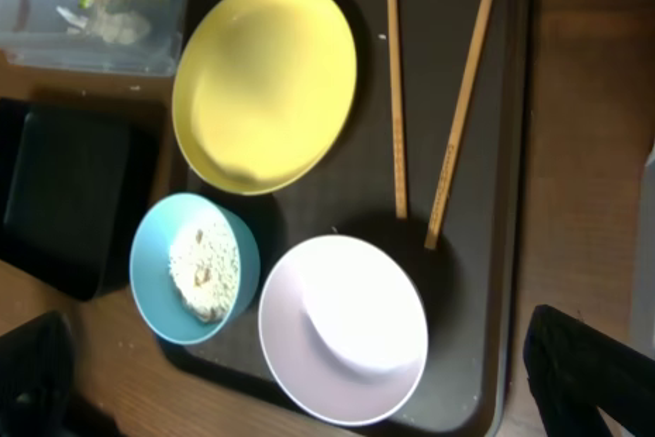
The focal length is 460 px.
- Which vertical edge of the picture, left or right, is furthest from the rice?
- right
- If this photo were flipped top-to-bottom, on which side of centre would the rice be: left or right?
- left
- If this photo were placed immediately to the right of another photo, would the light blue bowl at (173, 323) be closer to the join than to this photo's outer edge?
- yes
